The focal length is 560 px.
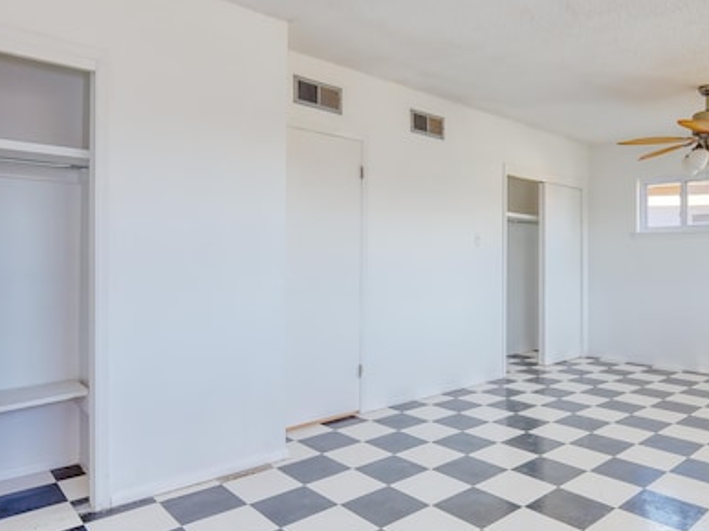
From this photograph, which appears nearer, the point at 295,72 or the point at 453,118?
the point at 295,72

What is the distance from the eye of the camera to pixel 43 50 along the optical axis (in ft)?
8.53

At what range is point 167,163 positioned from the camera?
9.56 ft

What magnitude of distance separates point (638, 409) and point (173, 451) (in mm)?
3379

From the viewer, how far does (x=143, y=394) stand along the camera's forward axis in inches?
113

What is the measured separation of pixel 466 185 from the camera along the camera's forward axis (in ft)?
16.2

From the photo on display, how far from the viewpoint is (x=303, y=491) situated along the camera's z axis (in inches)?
113

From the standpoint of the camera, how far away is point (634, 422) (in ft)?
12.6

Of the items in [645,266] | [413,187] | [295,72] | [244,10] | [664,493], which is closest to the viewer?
[664,493]

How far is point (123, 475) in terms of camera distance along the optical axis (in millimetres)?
2815

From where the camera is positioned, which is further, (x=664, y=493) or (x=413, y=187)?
(x=413, y=187)

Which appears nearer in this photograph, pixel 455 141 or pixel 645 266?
pixel 455 141

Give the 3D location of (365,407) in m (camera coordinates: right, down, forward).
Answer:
(0.10, 1.08, 4.24)

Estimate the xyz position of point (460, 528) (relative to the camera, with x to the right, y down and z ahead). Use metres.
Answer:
(0.48, 1.16, 2.40)

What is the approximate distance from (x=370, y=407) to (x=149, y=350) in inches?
75.5

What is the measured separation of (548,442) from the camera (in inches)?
136

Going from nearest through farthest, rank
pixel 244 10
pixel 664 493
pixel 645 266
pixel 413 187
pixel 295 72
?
pixel 664 493
pixel 244 10
pixel 295 72
pixel 413 187
pixel 645 266

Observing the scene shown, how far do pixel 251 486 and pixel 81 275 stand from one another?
1.52 m

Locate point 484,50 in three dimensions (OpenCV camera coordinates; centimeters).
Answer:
(86, -140, 358)

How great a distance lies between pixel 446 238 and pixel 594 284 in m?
2.61

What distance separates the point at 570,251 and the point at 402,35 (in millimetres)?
3716

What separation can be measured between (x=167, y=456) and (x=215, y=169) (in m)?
1.50

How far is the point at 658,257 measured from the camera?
577 cm
